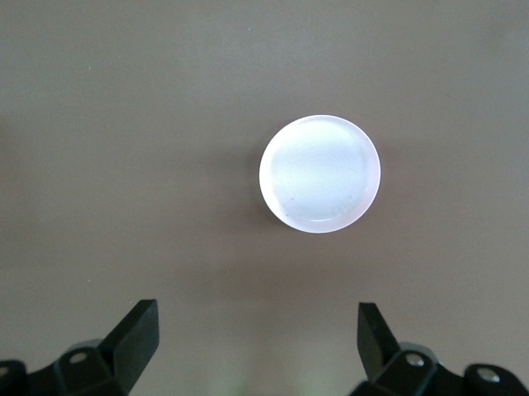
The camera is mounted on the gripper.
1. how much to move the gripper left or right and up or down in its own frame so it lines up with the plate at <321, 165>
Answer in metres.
0.073 to the right, 0.050 up
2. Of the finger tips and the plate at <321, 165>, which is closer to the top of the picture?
the plate at <321, 165>
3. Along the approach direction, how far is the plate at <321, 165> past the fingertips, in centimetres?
37.6
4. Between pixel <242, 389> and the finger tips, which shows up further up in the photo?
the finger tips
